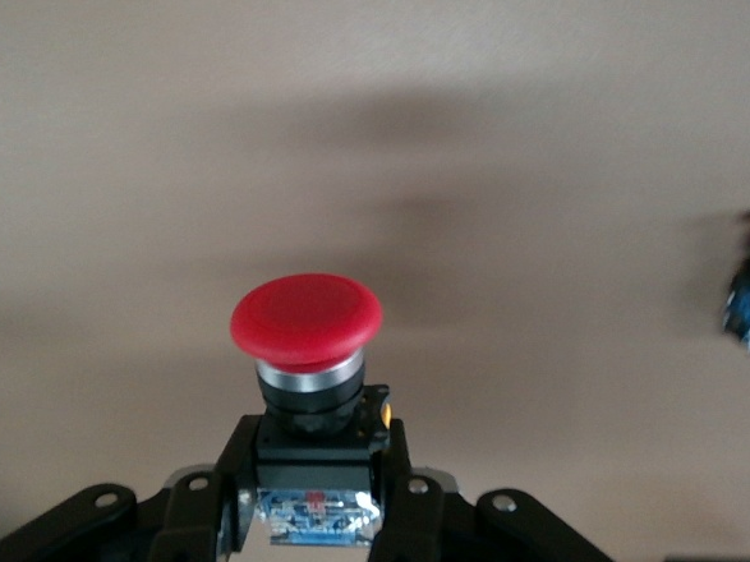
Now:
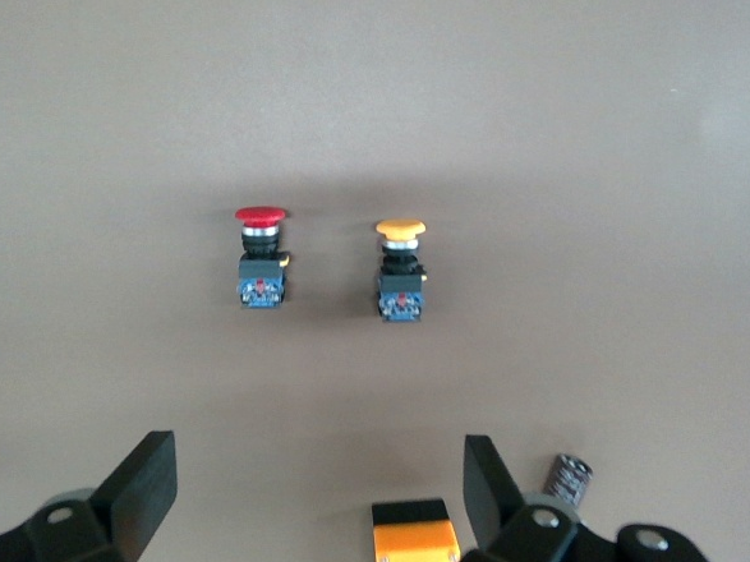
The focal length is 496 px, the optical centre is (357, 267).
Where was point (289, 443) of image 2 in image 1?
[574, 480]
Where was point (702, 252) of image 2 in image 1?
out of view
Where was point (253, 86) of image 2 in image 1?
[591, 11]
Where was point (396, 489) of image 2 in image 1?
[707, 539]
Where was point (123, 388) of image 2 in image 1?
hidden
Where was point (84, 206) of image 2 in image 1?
[340, 194]
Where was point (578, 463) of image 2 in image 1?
out of view
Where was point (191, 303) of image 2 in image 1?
[468, 314]
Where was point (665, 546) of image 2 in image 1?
on the gripper
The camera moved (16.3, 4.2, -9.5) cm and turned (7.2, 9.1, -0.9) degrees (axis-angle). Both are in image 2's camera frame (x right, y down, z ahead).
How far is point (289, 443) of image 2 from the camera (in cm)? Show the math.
In image 1: (574, 480)
Lens distortion: small
With the camera's turn undone = (574, 480) rotated by (-7.2, -9.1, 0.9) degrees = (492, 547)
Shift in x = 492 - 289 = 203 px
Pixels from centre = 492 - 357 = 135 px
Depth = (focal length × move right - pixels from centre × move ahead) / shift = (496 × 16.3 - 135 × (-9.5)) / 203 = (8084.8 - (-1282.5)) / 203 = 9367.3 / 203 = 46.1 cm
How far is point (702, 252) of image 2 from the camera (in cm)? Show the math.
In image 1: out of view, so can't triangulate
Depth by eye ≈ 43.0 cm
